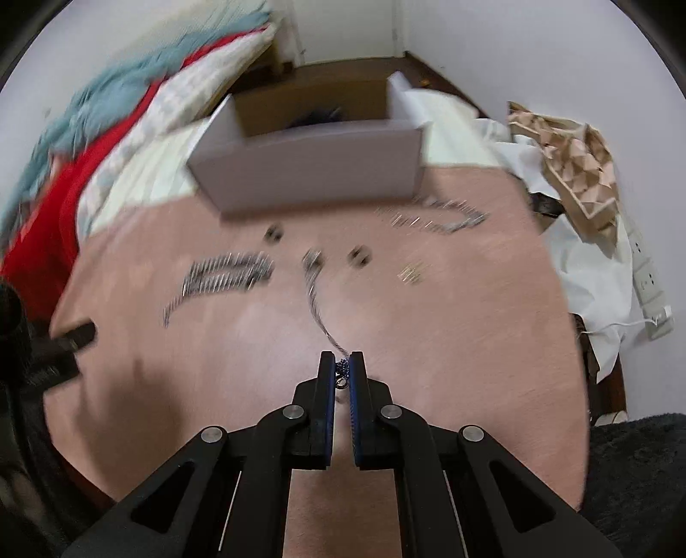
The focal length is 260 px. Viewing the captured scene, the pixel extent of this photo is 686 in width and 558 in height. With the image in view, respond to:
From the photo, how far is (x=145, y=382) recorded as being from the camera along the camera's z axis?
6.13 inches

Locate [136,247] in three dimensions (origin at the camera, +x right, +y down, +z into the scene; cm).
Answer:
(-21.9, -4.8, 21.8)

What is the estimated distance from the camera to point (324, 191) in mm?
204

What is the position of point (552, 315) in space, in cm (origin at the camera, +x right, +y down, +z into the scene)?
(15.7, 1.8, 15.0)

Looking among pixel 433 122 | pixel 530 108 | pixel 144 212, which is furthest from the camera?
pixel 530 108

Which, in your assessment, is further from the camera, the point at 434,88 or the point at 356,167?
the point at 434,88

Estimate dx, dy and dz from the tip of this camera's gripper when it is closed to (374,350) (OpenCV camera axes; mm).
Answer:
(19, -2, 26)

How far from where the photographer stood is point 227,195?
198 millimetres

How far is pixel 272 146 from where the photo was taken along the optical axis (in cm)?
15.9

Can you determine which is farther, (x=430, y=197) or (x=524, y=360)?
(x=430, y=197)

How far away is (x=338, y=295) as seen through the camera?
0.173m

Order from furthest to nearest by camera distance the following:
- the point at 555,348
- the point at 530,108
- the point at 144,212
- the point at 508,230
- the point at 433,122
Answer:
the point at 530,108 > the point at 433,122 > the point at 144,212 > the point at 508,230 > the point at 555,348

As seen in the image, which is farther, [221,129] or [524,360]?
[221,129]

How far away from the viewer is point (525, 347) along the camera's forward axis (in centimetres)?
14.3

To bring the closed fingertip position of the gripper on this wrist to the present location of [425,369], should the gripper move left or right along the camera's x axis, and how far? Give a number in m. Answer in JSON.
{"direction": "right", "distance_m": 0.049}

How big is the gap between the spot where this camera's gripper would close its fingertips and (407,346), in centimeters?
4.6

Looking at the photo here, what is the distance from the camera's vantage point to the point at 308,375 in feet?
0.498

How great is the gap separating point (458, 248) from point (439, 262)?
21 mm

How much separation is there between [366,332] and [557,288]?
159 mm

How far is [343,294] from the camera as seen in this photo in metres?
0.173

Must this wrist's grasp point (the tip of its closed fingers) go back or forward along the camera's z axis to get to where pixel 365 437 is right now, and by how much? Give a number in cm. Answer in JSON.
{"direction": "back", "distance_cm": 6.2}

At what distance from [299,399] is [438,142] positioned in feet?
0.915

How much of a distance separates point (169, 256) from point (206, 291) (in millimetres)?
67

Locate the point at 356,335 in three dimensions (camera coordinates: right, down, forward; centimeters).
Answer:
(0.9, 2.7, 16.0)

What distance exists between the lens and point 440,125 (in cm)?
25.7

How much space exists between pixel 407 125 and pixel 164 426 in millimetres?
269

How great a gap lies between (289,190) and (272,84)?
1.917m
